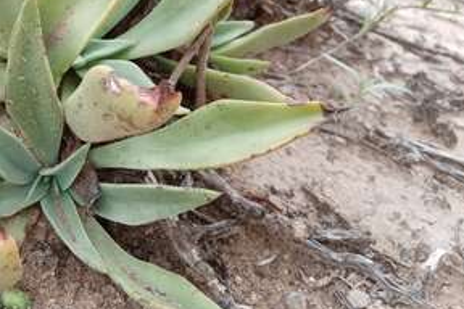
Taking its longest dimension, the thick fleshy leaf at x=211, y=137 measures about 0.113 m.
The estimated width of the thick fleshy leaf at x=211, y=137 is 0.030 m.
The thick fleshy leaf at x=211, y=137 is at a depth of 0.572 m.
